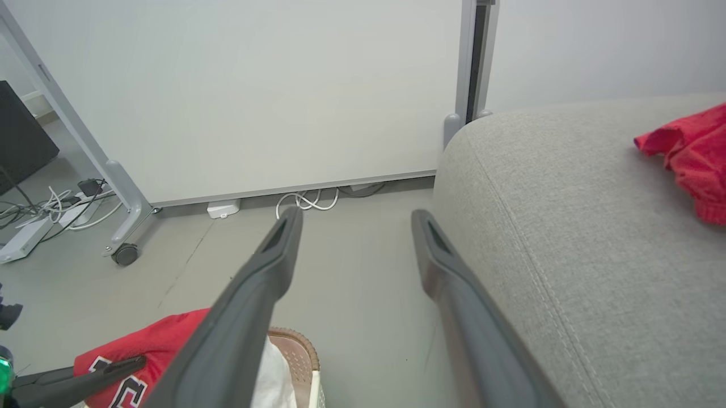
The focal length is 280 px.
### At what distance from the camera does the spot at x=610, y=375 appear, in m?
~0.152 m

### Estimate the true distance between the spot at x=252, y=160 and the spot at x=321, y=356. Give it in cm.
~53.8 cm

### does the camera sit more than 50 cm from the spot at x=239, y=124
yes

